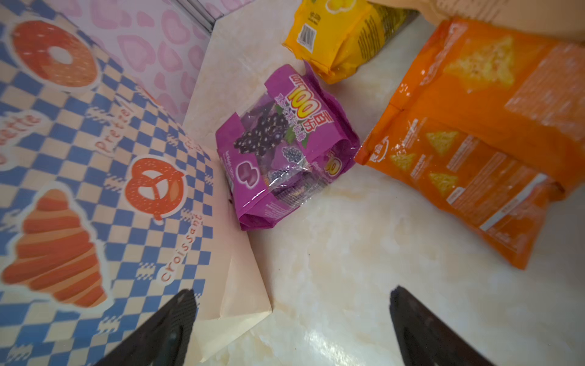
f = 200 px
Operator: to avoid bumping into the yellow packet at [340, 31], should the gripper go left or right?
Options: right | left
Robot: left
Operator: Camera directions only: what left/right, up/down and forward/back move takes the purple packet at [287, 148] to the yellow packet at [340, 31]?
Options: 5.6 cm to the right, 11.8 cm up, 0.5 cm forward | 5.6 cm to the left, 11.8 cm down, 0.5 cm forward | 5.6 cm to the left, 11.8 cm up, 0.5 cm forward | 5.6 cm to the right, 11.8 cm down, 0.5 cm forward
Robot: 5.6 cm to the right, 11.8 cm up, 0.5 cm forward
